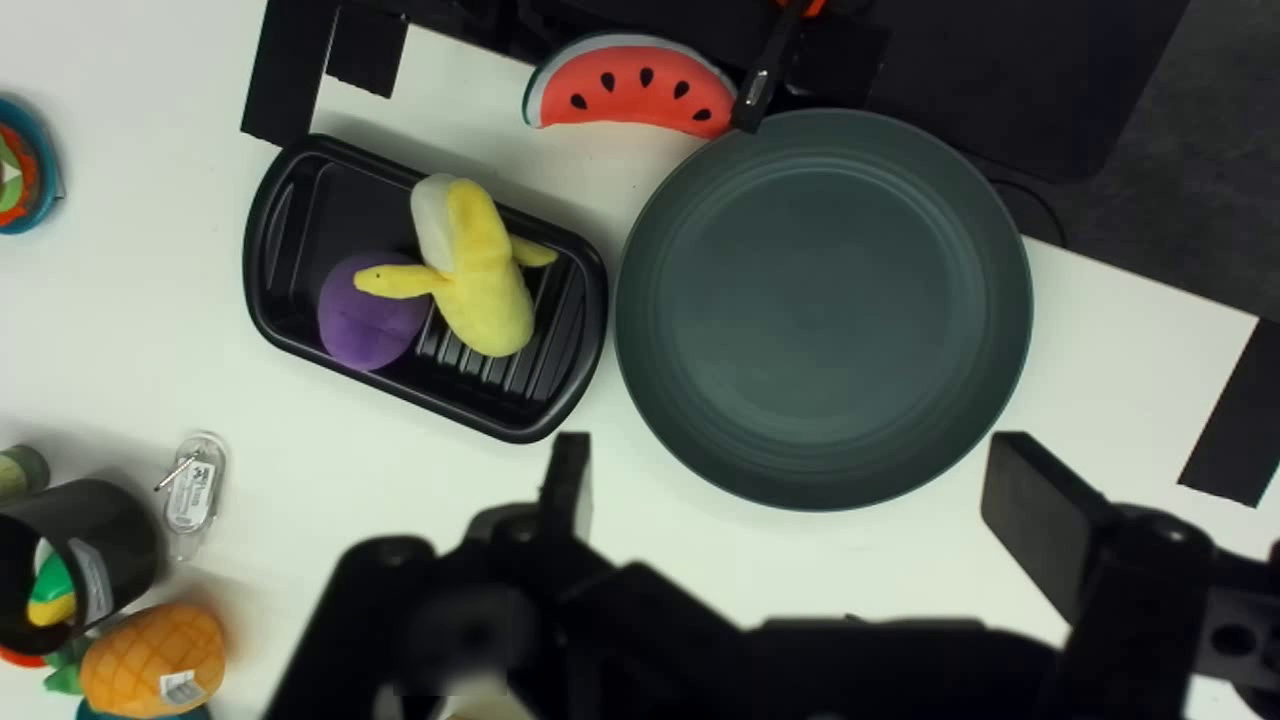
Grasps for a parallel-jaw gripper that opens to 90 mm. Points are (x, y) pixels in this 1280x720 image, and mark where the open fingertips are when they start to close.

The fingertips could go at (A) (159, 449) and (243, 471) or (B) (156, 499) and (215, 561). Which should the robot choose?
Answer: A

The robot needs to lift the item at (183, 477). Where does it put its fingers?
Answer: [[165, 466], [226, 527]]

